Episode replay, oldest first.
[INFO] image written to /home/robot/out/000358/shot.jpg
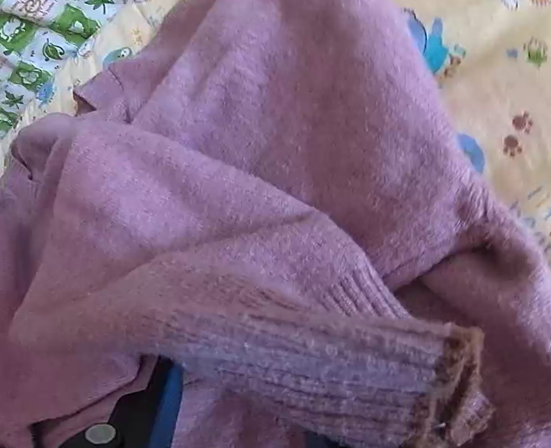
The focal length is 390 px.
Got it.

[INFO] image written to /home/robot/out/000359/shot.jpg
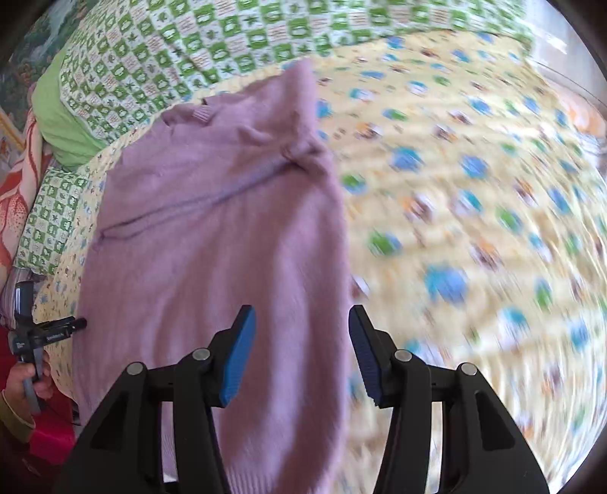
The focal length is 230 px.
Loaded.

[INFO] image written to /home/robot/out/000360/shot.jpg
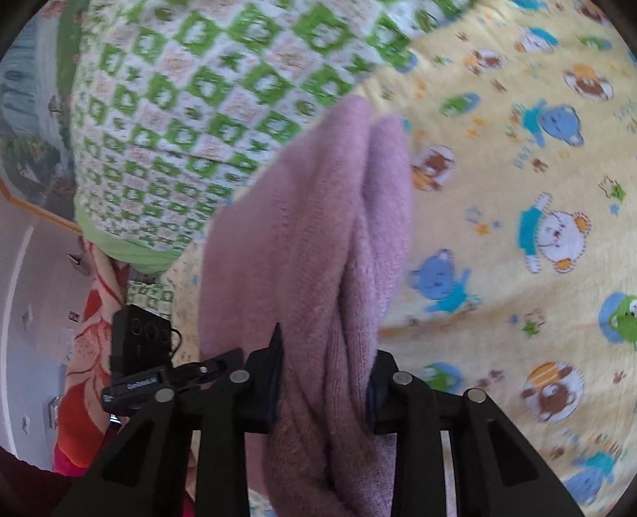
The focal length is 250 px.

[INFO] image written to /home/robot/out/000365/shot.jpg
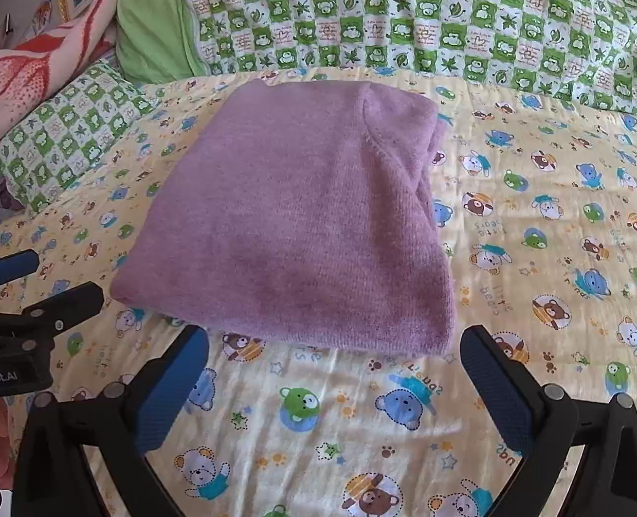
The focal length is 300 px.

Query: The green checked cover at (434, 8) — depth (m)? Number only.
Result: 0.280
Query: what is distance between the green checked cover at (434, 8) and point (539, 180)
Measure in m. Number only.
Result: 0.280
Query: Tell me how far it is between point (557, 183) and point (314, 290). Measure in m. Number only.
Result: 0.267
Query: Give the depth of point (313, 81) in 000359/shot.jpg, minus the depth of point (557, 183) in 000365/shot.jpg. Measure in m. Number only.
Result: 0.042
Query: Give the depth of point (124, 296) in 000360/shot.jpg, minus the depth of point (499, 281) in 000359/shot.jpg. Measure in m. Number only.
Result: 0.495
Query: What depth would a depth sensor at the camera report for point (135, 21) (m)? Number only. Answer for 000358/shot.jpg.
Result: 0.257
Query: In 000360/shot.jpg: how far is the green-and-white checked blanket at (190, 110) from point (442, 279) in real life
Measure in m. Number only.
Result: 0.297
